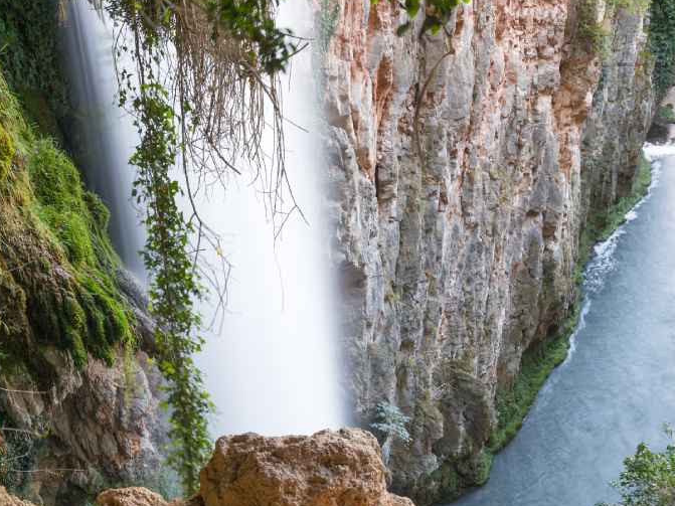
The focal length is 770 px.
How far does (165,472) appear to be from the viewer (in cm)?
649

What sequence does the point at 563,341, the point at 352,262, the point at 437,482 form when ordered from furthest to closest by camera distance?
the point at 563,341 > the point at 437,482 > the point at 352,262

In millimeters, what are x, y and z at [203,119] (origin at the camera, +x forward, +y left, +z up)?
(4385, 774, 773)

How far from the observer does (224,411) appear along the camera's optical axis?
8.62 metres

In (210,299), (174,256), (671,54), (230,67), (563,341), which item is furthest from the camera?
(671,54)

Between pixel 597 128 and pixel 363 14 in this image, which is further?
pixel 597 128

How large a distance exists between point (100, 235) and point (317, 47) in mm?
3787

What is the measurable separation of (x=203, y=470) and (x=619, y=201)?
68.9ft

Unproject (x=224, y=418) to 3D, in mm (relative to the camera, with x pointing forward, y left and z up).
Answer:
(8596, 1268, -1858)

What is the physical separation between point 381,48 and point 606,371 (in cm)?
956

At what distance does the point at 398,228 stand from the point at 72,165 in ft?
20.9

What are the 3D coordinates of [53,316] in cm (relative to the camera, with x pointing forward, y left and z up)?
(525, 198, -44)

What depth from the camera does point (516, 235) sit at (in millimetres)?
15902

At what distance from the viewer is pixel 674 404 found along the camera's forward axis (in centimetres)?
1552

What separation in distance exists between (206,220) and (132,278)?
6.15 ft

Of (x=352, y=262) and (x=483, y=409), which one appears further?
(x=483, y=409)

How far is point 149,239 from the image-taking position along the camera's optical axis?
566 centimetres

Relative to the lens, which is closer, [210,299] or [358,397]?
[210,299]

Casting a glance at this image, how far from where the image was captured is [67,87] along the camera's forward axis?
701 cm

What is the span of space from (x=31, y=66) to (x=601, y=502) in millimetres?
10350

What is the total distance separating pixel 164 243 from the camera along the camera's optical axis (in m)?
5.64

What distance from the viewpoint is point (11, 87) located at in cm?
636

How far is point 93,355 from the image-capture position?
5647mm
